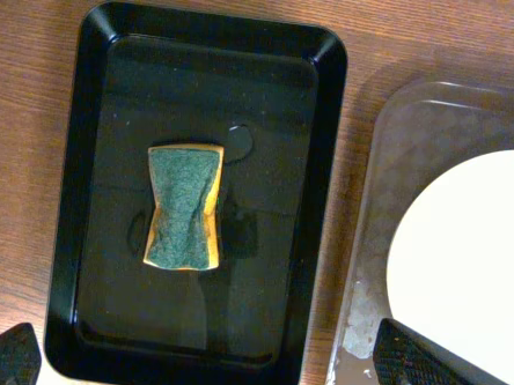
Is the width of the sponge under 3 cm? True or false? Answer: False
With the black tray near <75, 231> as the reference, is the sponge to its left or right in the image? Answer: Right
